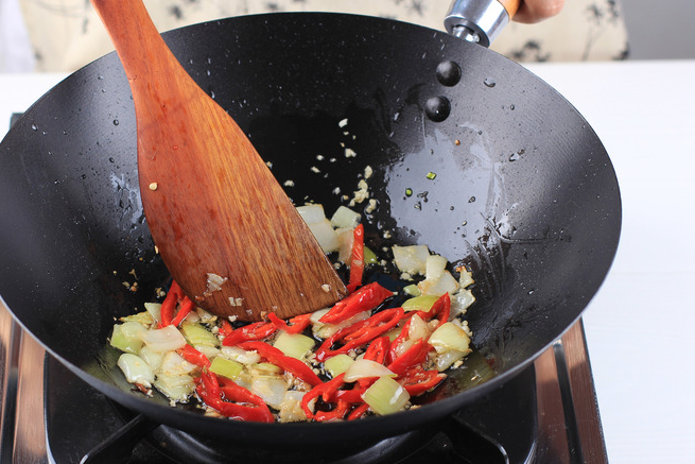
Actual length of the red chili pepper slice located at (359, 333), please. Answer in a sentence. -> It's about 51 millimetres long.
Actual length of the chopped white onion located at (366, 370), please. Answer in a sentence. -> It's about 23 millimetres long.
If I'm looking through this camera, how far away is the red chili pepper slice located at (359, 333)? Tell me briefly. -> Approximately 579 millimetres.
I'd like to know the width of the red chili pepper slice located at (359, 333). Tell me briefly. -> Best guess: 11 millimetres.
How much is the distance from the chopped white onion located at (366, 370) to the red chili pepper slice located at (359, 333)? Tell me briefly. -> Around 38 millimetres.
